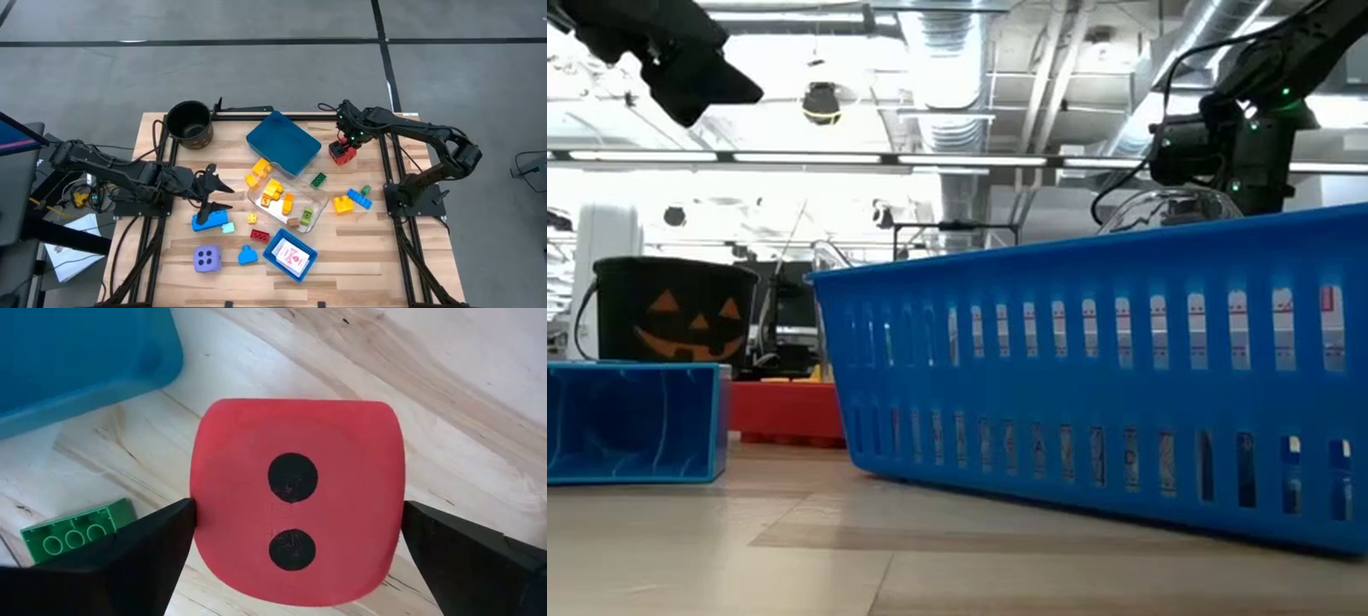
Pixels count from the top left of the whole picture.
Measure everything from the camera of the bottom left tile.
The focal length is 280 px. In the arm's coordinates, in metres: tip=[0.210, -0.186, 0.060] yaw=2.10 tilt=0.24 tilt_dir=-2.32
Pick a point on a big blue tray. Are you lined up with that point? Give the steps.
Big blue tray: at (77, 351)
Where the gripper would land: (300, 511)
Offset right in the image: about -0.147 m
Offset up in the image: about 0.081 m
Image right, in the arm's axes = (cos(yaw), sin(yaw)) = (cos(2.10), sin(2.10)) = (-0.505, 0.863)
Image up, in the arm's axes = (-sin(yaw), cos(yaw)) = (-0.863, -0.505)
Move = offset right * image right + offset up * image up = -0.147 * (-0.505, 0.863) + 0.081 * (-0.863, -0.505) = (0.004, -0.168) m
Goal = tip + move = (0.210, -0.186) + (0.004, -0.168) = (0.214, -0.354) m
Length of the move = sqrt(0.004^2 + (-0.168)^2) = 0.168 m
Lined up (within 0.02 m)? 0.168 >= 0.02, so no
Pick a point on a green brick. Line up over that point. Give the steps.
Green brick: at (73, 532)
Where the gripper would land: (300, 511)
Offset right in the image: about -0.146 m
Offset up in the image: about -0.036 m
Image right, in the arm's axes = (cos(yaw), sin(yaw)) = (cos(2.10), sin(2.10)) = (-0.505, 0.863)
Image up, in the arm's axes = (-sin(yaw), cos(yaw)) = (-0.863, -0.505)
Move = offset right * image right + offset up * image up = -0.146 * (-0.505, 0.863) + (-0.036) * (-0.863, -0.505) = (0.105, -0.108) m
Goal = tip + move = (0.210, -0.186) + (0.105, -0.108) = (0.315, -0.294) m
Length of the move = sqrt(0.105^2 + (-0.108)^2) = 0.151 m
Lined up to begin with (within 0.02 m)? 0.151 >= 0.02, so no
